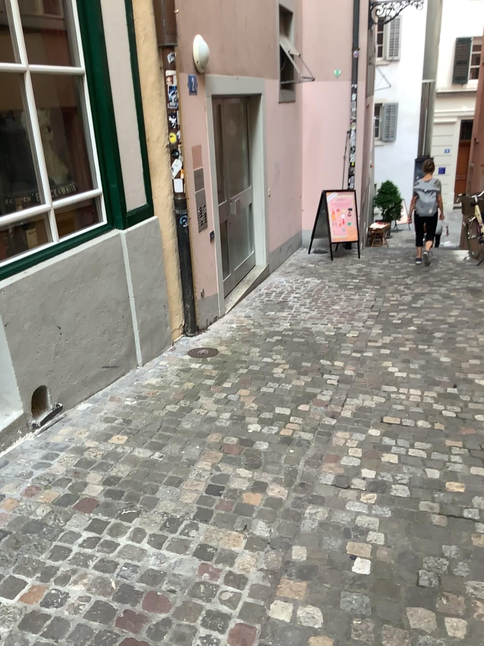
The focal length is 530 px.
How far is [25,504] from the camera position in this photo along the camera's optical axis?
2438 millimetres

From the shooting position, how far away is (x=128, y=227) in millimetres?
3910

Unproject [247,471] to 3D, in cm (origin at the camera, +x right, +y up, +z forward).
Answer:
(3, -81, 277)

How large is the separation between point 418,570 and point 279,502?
677 millimetres

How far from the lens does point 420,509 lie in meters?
2.46

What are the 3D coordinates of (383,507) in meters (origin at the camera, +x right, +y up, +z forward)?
(0.66, -0.89, 2.48)

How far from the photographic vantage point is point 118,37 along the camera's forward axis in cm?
365

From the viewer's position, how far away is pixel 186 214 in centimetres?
470

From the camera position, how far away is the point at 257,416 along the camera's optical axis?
3.40 m

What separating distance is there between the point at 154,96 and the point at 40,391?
7.40 feet

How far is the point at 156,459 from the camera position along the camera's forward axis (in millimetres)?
2854

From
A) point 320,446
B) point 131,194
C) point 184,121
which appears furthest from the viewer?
point 184,121

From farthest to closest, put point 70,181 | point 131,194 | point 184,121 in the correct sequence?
point 184,121
point 131,194
point 70,181

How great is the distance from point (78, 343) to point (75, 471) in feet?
3.12

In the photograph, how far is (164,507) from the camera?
246 cm

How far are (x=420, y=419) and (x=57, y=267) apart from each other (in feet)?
7.93

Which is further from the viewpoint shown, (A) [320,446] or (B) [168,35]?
(B) [168,35]

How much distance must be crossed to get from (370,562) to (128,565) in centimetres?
96

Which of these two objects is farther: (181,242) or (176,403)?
(181,242)

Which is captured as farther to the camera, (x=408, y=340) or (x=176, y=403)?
(x=408, y=340)

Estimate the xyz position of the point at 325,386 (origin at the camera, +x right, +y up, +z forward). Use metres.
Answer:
(0.62, -0.51, 3.92)

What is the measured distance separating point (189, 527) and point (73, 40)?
2937 mm

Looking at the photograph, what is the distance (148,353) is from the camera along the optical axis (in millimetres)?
4336
